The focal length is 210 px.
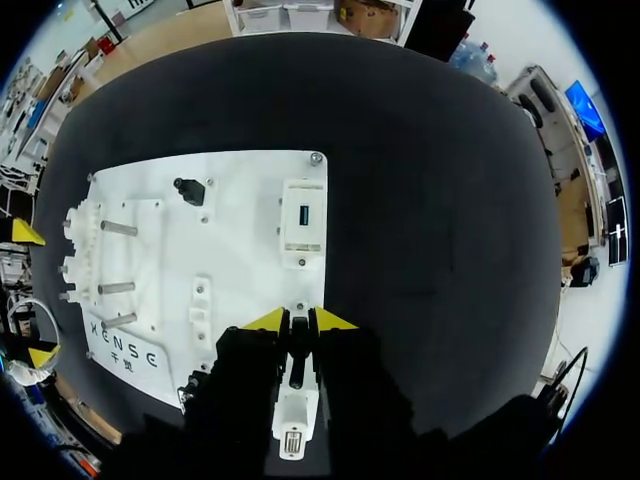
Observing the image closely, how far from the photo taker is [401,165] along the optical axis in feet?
0.55

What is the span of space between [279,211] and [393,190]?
9.5cm

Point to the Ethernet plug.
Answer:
(291,409)

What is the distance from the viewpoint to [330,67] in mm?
184

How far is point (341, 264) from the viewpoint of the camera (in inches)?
6.15

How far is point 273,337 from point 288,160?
13.0 cm

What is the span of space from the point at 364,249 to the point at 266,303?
0.274ft

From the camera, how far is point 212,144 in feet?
0.55

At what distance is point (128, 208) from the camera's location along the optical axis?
5.90 inches

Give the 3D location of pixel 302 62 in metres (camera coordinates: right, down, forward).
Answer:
(-0.008, -0.199, 0.185)

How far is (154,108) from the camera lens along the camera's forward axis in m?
0.18

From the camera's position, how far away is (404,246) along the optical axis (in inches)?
6.24

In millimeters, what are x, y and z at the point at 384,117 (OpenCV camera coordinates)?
(74, -114, 175)

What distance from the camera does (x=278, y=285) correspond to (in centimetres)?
14.8

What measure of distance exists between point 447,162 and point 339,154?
0.11 metres

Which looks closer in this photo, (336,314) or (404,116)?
(336,314)
